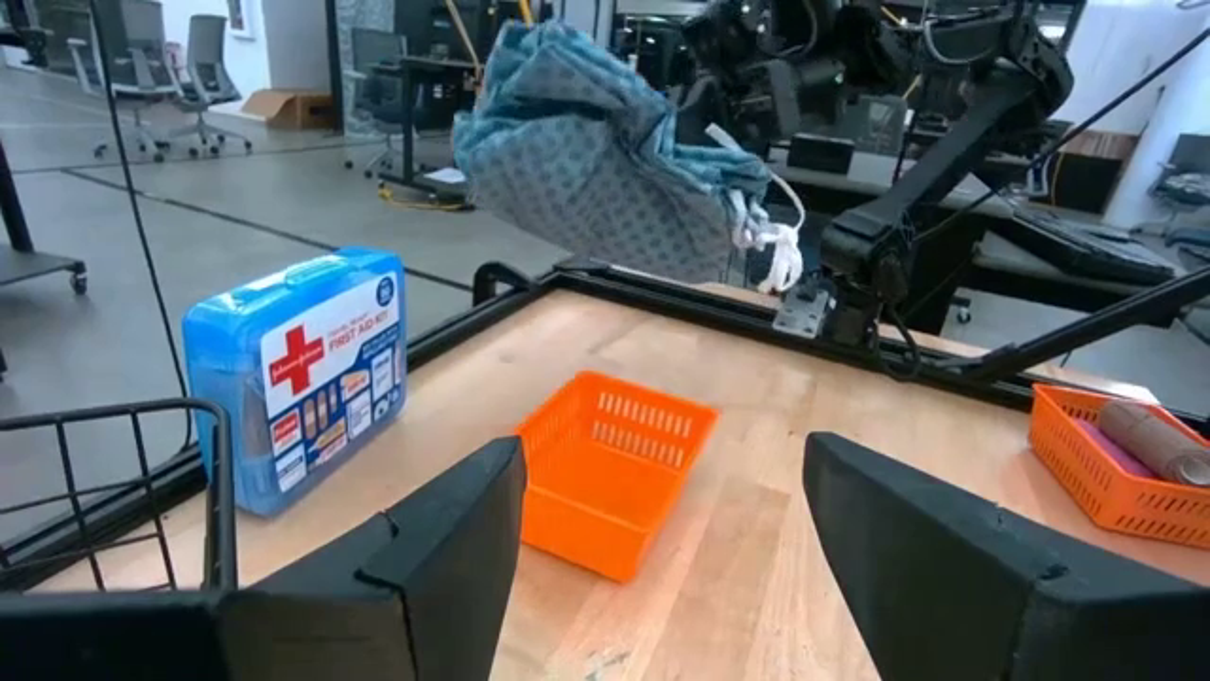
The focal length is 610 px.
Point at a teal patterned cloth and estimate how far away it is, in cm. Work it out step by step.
Position in the image: (577, 167)
Edges: (559, 245), (647, 86)
Size in pixels = sqrt((647 - 559)^2 + (245 - 86)^2) = 182 px
Actual size: about 14.3 cm
Distance = focal length * actual size / size in pixels = 610 * 14.3 / 182 = 47.9 cm
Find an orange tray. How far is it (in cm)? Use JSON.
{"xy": [615, 436], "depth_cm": 48.8}
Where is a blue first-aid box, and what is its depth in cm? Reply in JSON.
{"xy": [295, 360], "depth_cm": 36.0}
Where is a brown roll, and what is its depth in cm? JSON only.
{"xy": [1137, 428], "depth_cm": 48.7}
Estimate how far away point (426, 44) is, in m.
4.205
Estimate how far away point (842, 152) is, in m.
1.091
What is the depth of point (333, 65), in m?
5.329
